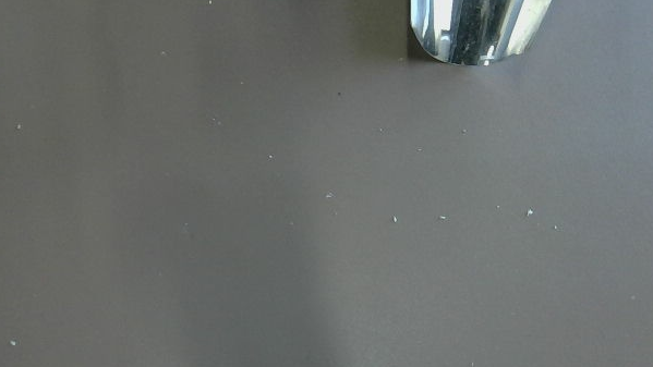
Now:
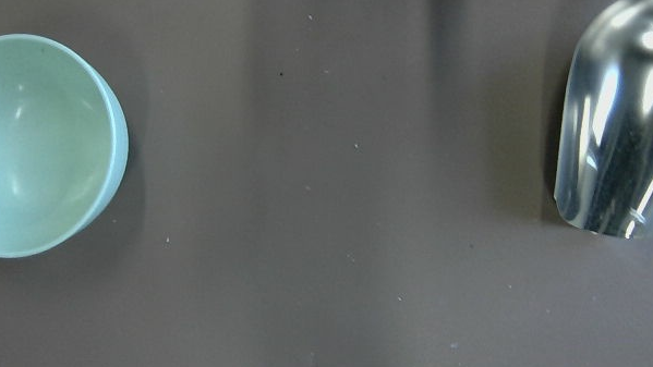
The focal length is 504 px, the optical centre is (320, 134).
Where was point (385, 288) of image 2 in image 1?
[256, 147]
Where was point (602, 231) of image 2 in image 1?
[467, 61]
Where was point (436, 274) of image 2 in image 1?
[306, 128]
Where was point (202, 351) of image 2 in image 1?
[72, 236]
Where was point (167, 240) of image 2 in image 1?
[19, 126]
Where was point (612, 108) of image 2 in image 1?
out of view
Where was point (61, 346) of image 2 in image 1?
out of view
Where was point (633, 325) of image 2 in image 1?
[504, 153]
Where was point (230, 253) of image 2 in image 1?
[89, 132]
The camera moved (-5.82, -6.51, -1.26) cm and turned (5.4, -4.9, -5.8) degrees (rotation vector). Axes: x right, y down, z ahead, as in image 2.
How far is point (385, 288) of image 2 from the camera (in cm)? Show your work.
In image 1: (256, 147)
Lens distortion: small
Without the rotation = (256, 147) rotated by (-5.4, 4.9, 5.8) degrees = (296, 190)
Disparity in y = 190 - 288 = -98 px
Pixels from centre = 190 - 134 = 56 px
Depth = (focal length · move down - pixels from centre · move ahead) / disparity = (504 · (-6.51) - 56 · (-1.26)) / (-98) = (-3281.04 - (-70.56)) / (-98) = -3210.48 / (-98) = 32.8 cm
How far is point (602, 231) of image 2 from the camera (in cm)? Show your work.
In image 1: (467, 61)
Lens distortion: small
Without the rotation = (467, 61) rotated by (-5.4, 4.9, 5.8) degrees = (518, 125)
Disparity in y = 125 - 231 = -106 px
Pixels from centre = 125 - 134 = -9 px
Depth = (focal length · move down - pixels from centre · move ahead) / disparity = (504 · (-6.51) - (-9) · (-1.26)) / (-106) = (-3281.04 - 11.34) / (-106) = -3292.38 / (-106) = 31.1 cm
